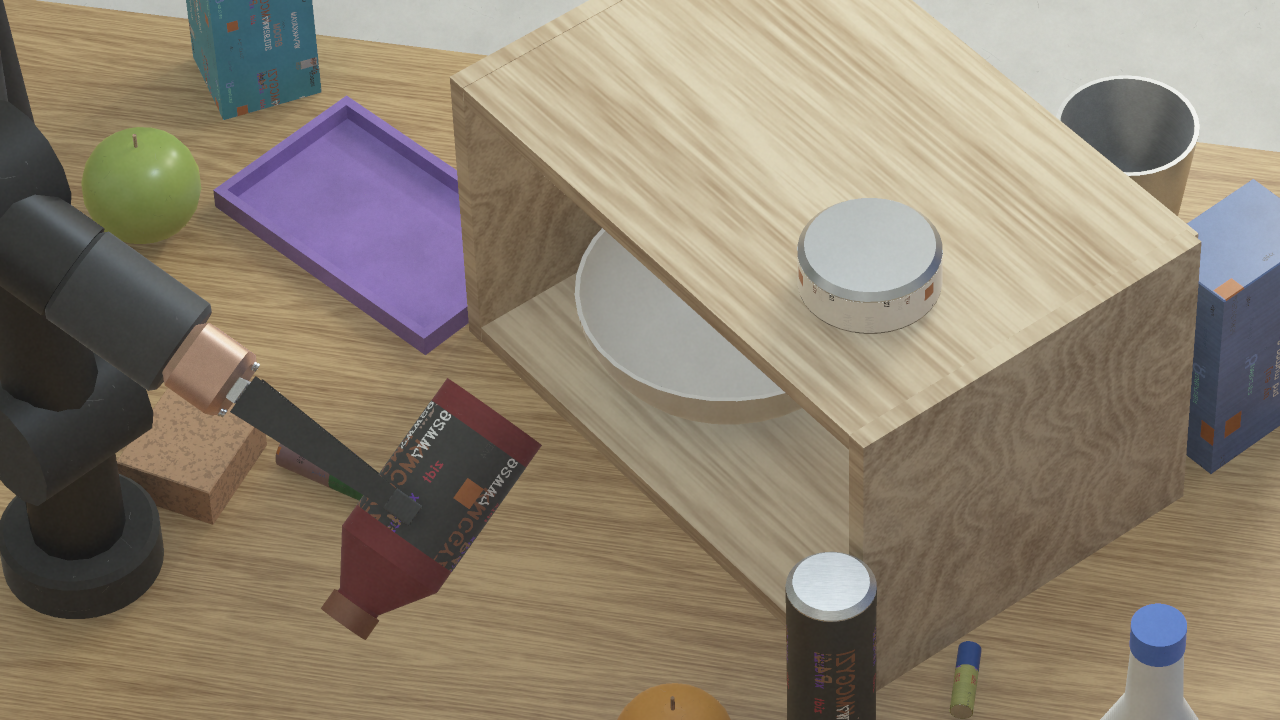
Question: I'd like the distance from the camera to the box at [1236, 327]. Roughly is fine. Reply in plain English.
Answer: The camera sees the box at [1236, 327] at a depth of 10 ft.

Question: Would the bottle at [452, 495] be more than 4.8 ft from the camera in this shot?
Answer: Yep.

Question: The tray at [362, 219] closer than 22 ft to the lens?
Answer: Yep.

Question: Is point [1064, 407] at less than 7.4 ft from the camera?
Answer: Nope.

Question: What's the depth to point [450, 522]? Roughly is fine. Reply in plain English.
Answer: The depth of point [450, 522] is 9 ft.

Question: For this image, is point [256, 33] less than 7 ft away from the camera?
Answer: Nope.

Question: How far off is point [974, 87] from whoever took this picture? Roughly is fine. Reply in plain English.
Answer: In camera coordinates, point [974, 87] has a depth of 10 ft.

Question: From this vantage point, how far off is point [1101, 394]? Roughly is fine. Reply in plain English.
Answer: The picture puts point [1101, 394] at a depth of 10 ft.

